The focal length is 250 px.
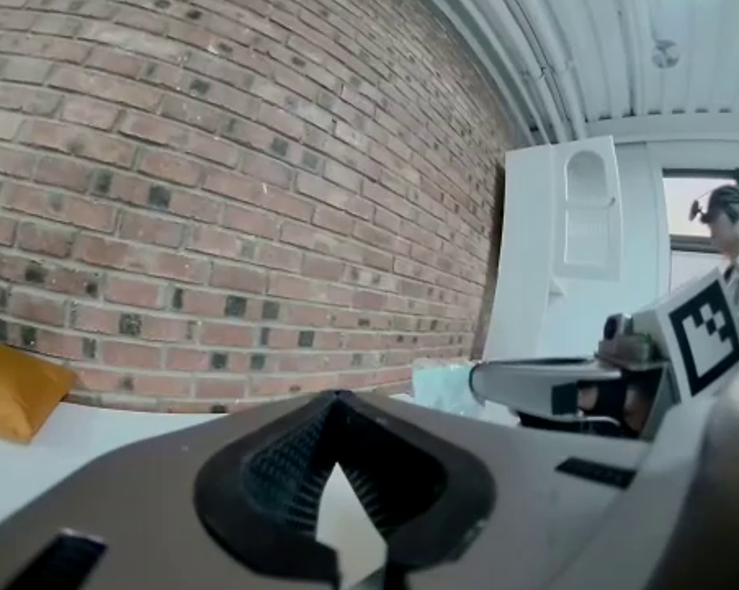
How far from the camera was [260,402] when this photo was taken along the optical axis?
507 mm

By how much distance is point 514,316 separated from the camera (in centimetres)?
107.5

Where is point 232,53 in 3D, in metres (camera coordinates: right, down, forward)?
(-0.265, -0.504, 0.320)

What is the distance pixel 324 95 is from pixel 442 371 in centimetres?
64.1

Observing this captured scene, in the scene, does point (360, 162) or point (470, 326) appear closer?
point (360, 162)

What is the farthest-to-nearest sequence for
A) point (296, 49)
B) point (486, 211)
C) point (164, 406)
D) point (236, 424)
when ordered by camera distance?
point (486, 211) > point (296, 49) > point (164, 406) > point (236, 424)

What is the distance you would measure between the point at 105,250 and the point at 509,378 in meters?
0.55

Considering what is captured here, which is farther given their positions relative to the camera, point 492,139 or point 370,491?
point 492,139

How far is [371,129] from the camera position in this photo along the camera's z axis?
600 millimetres

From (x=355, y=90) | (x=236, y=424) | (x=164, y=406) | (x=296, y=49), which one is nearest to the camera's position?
(x=236, y=424)

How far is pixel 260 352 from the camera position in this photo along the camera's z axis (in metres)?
0.49

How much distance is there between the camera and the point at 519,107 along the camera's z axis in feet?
4.78

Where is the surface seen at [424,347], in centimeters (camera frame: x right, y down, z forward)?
(20.2, 19.3, 91.1)

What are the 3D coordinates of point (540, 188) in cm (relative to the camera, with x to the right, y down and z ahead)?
(83.7, -48.4, 103.1)

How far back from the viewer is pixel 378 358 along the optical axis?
2.457 ft

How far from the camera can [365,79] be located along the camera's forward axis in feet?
1.83

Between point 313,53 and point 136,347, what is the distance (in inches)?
30.46

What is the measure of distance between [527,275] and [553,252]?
156 mm

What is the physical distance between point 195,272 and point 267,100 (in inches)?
15.42

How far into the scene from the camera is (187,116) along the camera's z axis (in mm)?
304

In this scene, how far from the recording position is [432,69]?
760 mm

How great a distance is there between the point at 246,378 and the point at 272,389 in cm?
7.3
